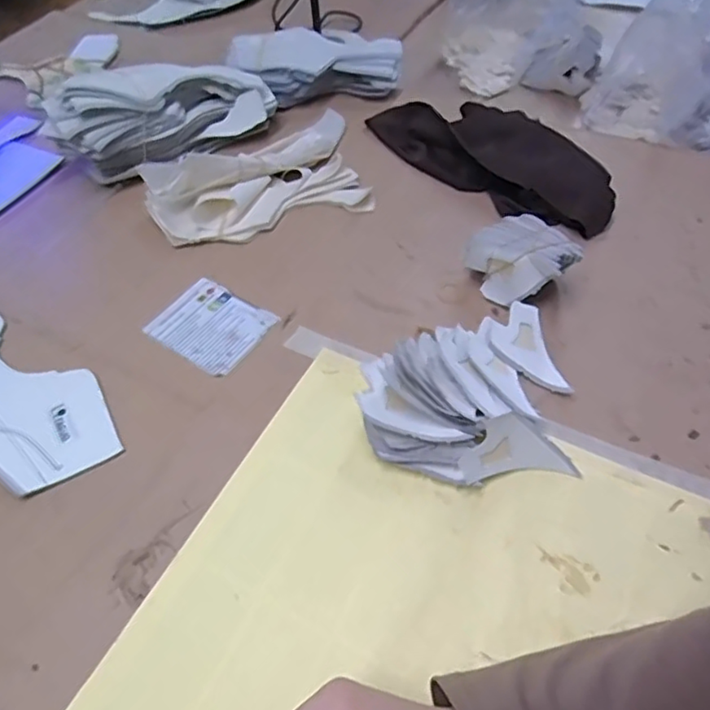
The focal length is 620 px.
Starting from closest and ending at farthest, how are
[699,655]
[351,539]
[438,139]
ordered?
1. [699,655]
2. [351,539]
3. [438,139]

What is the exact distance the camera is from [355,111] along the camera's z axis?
0.670m

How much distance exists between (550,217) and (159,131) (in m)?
0.376

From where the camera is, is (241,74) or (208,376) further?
(241,74)

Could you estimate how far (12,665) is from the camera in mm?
351

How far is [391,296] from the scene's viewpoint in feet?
1.674

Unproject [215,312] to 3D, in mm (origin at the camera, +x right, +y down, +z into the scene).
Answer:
(-115, -35, 509)

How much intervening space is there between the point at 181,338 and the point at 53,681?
246mm

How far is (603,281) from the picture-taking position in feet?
1.649

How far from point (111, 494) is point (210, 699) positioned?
5.75 inches

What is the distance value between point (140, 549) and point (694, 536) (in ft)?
1.132

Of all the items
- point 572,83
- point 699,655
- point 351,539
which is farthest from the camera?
point 572,83

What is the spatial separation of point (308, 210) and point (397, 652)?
1.256ft

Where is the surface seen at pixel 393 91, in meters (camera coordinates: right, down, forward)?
(0.043, -0.291, 0.681)

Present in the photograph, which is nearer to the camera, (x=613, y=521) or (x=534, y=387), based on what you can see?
(x=613, y=521)

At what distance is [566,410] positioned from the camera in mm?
435

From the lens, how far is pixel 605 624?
351mm

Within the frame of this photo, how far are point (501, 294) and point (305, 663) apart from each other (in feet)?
0.988

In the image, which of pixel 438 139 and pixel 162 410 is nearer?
pixel 162 410

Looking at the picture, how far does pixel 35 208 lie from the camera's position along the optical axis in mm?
600

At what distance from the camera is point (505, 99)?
2.442 ft

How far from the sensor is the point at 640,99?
690 mm

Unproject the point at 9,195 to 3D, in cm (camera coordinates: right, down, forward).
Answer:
(-34.6, -15.9, 61.7)
